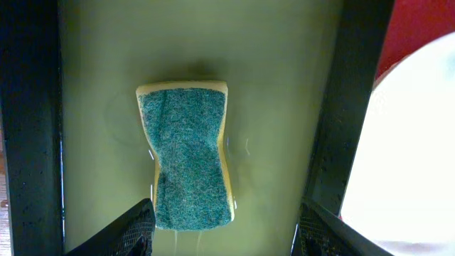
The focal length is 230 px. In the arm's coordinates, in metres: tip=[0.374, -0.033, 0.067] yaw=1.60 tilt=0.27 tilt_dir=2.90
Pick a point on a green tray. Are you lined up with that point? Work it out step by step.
Green tray: pixel (277, 107)
Where the gripper would land: (221, 167)
Gap right in the picture ≈ 0.041 m
Gap up in the picture ≈ 0.036 m
Picture right, in the arm's axes = (cos(yaw), sin(yaw)) = (cos(1.60), sin(1.60)) = (-0.029, 1.000)
Picture up, in the arm's axes = (-sin(yaw), cos(yaw)) = (-1.000, -0.029)
Move = gap right × picture right + gap up × picture up = 0.041 × (-0.029, 1.000) + 0.036 × (-1.000, -0.029) = (-0.037, 0.040) m
Target = tip + move = (0.374, -0.033) + (-0.037, 0.040) = (0.337, 0.007) m
Length of the move = √((-0.037)² + 0.040²) = 0.054 m
Lined up (within 0.02 m)? 0.054 ≥ 0.02, so no
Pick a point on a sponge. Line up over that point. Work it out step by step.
Sponge: pixel (188, 152)
Where the gripper would land: (221, 167)
Gap right in the picture ≈ -0.019 m
Gap up in the picture ≈ 0.011 m
Picture right, in the arm's axes = (cos(yaw), sin(yaw)) = (cos(1.60), sin(1.60)) = (-0.029, 1.000)
Picture up, in the arm's axes = (-sin(yaw), cos(yaw)) = (-1.000, -0.029)
Move = gap right × picture right + gap up × picture up = -0.019 × (-0.029, 1.000) + 0.011 × (-1.000, -0.029) = (-0.010, -0.019) m
Target = tip + move = (0.374, -0.033) + (-0.010, -0.019) = (0.364, -0.052) m
Length of the move = √((-0.010)² + (-0.019)²) = 0.021 m
Lined up before moving (within 0.02 m)? 0.021 ≥ 0.02, so no
